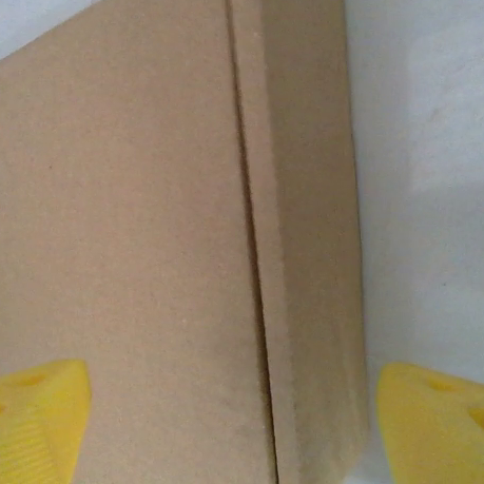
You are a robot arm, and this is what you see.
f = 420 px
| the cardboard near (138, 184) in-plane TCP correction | 0.03 metres left, 0.03 metres up |
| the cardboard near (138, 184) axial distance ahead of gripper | 0.06 metres |
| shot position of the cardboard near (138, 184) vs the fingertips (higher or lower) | higher |
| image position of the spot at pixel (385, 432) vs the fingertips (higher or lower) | lower |
